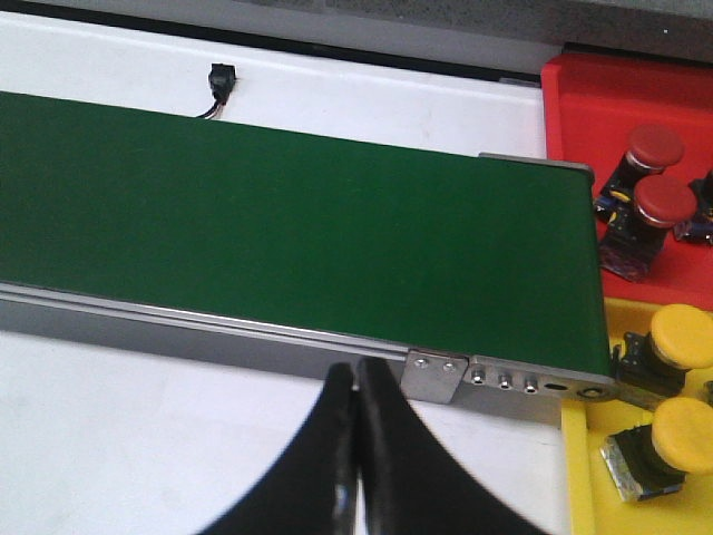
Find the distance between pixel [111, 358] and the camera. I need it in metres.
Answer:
It's roughly 0.362 m from the lens.
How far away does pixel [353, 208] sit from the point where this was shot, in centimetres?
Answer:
Somewhere near 34.9 cm.
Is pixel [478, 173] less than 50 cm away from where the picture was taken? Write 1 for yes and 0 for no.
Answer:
1
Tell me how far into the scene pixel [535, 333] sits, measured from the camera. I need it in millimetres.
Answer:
That's 304 mm.
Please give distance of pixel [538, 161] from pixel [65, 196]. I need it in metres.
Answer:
It's about 0.309 m.
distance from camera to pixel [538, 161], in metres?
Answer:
I'd estimate 0.376 m.
